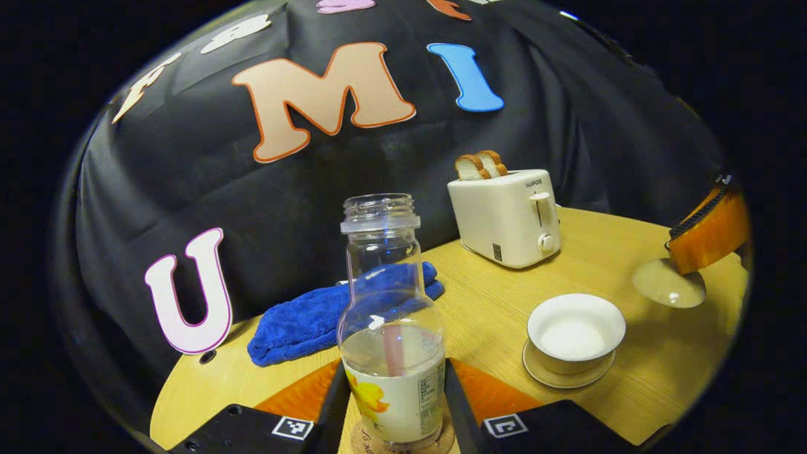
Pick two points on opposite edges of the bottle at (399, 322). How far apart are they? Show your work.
True size: about 5.0 cm
Edge pixels: (339, 324), (442, 321)
Size in pixels = sqrt((442 - 339)^2 + (324 - 321)^2) = 103 px
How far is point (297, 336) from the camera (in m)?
0.296
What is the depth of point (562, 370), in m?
0.127
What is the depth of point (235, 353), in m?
0.321
